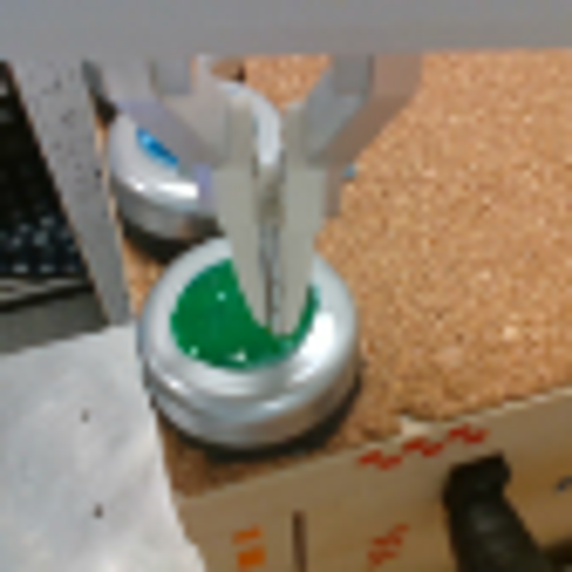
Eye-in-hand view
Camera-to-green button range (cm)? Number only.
21
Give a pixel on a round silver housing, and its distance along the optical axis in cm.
(x=241, y=384), 20 cm
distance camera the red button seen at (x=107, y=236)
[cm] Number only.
red button not found
